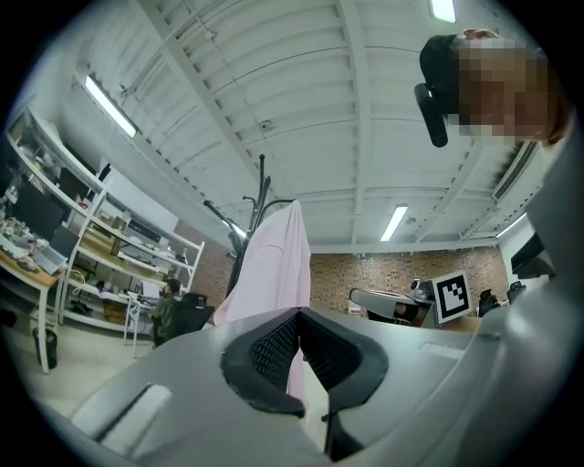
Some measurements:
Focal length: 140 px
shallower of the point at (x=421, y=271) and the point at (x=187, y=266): The point at (x=187, y=266)
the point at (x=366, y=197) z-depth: 2.1 m
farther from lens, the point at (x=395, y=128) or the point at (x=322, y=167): The point at (x=322, y=167)
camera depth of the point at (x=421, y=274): 2.4 m
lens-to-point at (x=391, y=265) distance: 2.7 m
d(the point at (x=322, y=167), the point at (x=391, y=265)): 2.6 m
